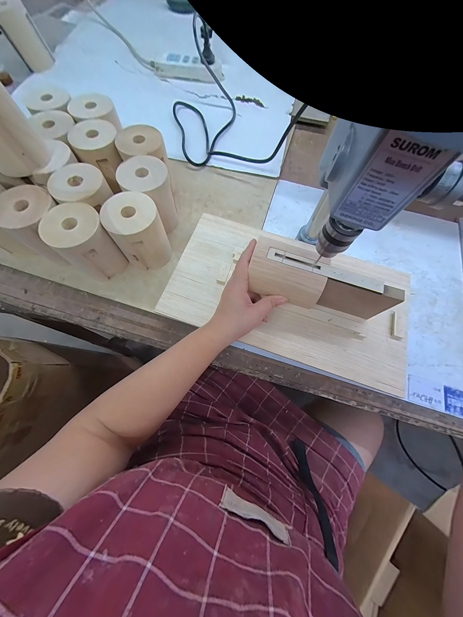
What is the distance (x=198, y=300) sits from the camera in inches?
13.26

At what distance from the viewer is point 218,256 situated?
0.365 m

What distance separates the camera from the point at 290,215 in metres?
0.452

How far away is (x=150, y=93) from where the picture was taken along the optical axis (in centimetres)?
52.0

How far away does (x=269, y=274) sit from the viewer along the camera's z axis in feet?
0.890

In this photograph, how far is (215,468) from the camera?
26.9 centimetres

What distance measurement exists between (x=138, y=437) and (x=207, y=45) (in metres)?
0.845

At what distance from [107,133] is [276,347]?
0.452m

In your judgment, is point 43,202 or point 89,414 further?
point 43,202

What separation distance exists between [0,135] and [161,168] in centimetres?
20.0

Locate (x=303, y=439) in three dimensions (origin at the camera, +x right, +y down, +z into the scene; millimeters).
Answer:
(139, 252, 404)

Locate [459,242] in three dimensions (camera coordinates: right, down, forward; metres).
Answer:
(0.471, -0.137, 0.434)

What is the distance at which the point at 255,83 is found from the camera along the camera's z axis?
546 mm

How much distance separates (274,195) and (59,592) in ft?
1.864

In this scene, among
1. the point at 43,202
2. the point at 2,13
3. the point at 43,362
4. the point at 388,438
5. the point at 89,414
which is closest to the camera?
the point at 89,414

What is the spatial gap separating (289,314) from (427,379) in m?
0.250

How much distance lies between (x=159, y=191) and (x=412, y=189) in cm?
32.4

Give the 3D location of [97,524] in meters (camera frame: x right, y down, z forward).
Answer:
(-0.095, 0.153, 0.149)

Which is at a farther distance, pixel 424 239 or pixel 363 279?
pixel 424 239

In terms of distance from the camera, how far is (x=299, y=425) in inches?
16.52

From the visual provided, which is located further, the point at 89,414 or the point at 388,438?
the point at 388,438

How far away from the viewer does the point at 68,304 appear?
1.237ft

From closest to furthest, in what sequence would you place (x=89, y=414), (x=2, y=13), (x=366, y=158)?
1. (x=366, y=158)
2. (x=89, y=414)
3. (x=2, y=13)
